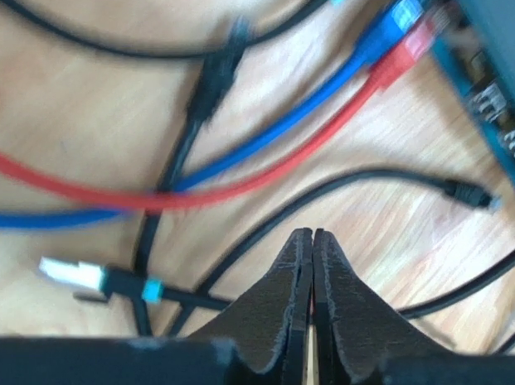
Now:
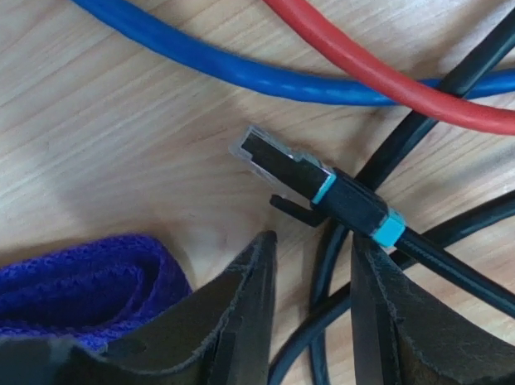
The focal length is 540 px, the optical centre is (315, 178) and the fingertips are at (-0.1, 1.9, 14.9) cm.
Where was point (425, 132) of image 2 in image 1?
[157, 221]
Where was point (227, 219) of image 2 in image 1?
[58, 316]
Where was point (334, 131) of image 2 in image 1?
[107, 238]
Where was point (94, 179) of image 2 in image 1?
out of view
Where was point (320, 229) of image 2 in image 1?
[119, 303]
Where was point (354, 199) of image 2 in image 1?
[125, 279]
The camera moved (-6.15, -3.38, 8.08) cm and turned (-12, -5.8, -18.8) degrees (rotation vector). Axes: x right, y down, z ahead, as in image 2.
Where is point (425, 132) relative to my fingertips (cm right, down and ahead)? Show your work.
In image 1: (157, 221)
Lens distortion: small
With the camera's turn undone = (157, 221) rotated by (12, 5.8, 18.8) degrees = (225, 66)
Disparity in x = 225 - 425 = -200 px
Pixels from centre = 225 - 315 = -90 px
Depth = (focal length × move right - pixels from centre × move ahead) / disparity = (540 × (-6.15) - (-90) × 8.08) / (-200) = (-3321 - (-727.2)) / (-200) = -2593.8 / (-200) = 13.0 cm
Right of the camera = (x - centre x) × depth / focal length = (425 - 315) × 13.0 / 540 = 2.6 cm
Down from the camera = (y - centre y) × depth / focal length = (132 - 178) × 13.0 / 540 = -1.1 cm
Offset = (right, down, depth) - fingertips = (2.6, -1.1, 13.0) - (-0.1, 1.9, 14.9) = (2.7, -3.0, -1.9) cm
Between the fingers? no
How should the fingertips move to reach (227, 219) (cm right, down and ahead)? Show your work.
In image 1: (58, 316)
Lens distortion: small
With the camera's turn undone = (58, 316) rotated by (12, 5.8, 18.8) degrees = (114, 123)
Disparity in x = 114 - 227 = -113 px
Pixels from centre = 114 - 315 = -201 px
Depth = (focal length × move right - pixels from centre × move ahead) / disparity = (540 × (-6.15) - (-201) × 8.08) / (-113) = (-3321 - (-1624.08)) / (-113) = -1696.92 / (-113) = 15.0 cm
Right of the camera = (x - centre x) × depth / focal length = (227 - 315) × 15.0 / 540 = -2.4 cm
Down from the camera = (y - centre y) × depth / focal length = (219 - 178) × 15.0 / 540 = 1.1 cm
Offset = (right, down, depth) - fingertips = (-2.4, 1.1, 15.0) - (-0.1, 1.9, 14.9) = (-2.3, -0.8, 0.1) cm
Between the fingers? maybe
